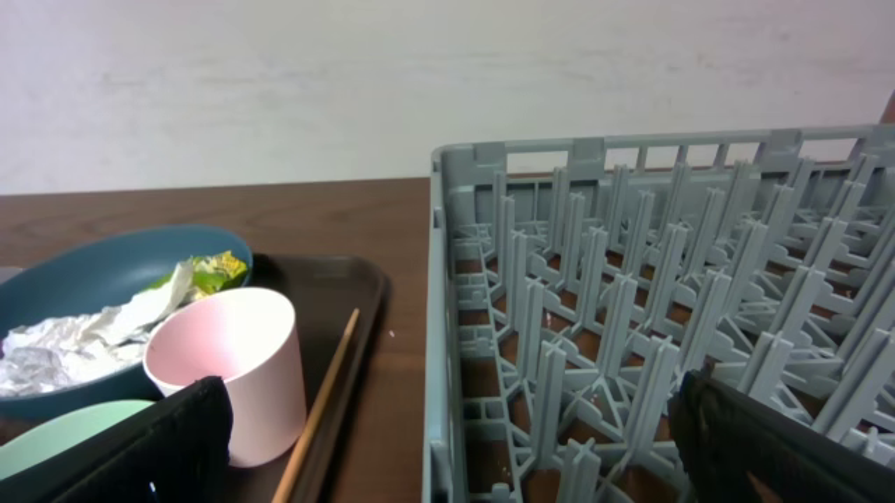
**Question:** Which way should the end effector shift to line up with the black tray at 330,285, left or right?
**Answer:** left

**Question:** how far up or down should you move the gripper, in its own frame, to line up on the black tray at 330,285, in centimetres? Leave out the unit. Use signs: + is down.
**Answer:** 13.1

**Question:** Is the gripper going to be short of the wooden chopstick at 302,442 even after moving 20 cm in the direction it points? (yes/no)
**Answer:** No

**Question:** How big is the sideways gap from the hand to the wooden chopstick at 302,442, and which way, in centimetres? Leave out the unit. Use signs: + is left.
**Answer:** 8.5

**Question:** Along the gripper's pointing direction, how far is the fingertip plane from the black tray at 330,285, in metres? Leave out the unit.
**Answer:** 0.291

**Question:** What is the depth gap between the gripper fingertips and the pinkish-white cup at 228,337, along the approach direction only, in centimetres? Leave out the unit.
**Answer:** 15.5

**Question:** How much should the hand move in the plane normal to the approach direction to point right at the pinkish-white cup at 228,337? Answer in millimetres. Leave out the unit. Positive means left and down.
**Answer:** (131, 92)

